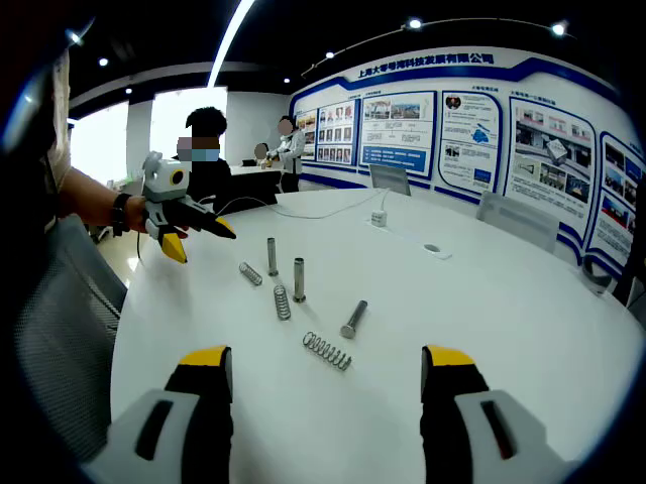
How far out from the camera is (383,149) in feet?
8.181

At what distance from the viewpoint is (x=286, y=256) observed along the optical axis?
375 millimetres

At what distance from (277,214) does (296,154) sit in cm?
205.8

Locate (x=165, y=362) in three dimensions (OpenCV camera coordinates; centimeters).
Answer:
(-16.4, 11.5, 14.6)

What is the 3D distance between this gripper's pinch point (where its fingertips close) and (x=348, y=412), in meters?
0.072

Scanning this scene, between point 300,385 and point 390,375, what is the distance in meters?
0.083

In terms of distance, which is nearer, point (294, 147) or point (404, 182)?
point (404, 182)

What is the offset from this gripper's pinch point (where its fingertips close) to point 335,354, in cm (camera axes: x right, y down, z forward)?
(0.5, 4.2, 6.7)

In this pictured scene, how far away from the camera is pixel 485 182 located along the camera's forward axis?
1.536m

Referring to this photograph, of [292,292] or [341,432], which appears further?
[292,292]

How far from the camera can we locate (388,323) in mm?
235

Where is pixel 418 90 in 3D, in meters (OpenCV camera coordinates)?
(1.052, -1.835, 1.771)

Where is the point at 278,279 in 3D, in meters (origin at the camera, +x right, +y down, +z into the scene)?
(-0.072, 0.045, 0.307)

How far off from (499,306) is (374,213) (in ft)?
1.241

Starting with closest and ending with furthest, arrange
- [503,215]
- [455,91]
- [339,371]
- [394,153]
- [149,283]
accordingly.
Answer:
[339,371]
[149,283]
[503,215]
[455,91]
[394,153]

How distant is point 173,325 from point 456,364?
27.7cm

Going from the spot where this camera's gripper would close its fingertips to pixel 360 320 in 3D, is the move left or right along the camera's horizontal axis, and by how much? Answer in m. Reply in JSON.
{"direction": "right", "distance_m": 0.036}

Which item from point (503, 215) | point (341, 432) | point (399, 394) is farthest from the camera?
point (503, 215)

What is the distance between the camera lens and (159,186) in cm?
21.7

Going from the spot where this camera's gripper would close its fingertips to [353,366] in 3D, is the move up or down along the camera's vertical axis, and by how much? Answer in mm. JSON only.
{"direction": "down", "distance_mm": 50}

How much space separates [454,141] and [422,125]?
443 millimetres

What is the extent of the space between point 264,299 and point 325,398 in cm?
15.3

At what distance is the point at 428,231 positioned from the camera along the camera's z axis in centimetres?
56.0

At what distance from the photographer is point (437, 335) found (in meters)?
0.213

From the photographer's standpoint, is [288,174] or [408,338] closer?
[408,338]

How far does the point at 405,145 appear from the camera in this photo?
219.6cm

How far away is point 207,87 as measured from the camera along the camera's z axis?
2943 mm
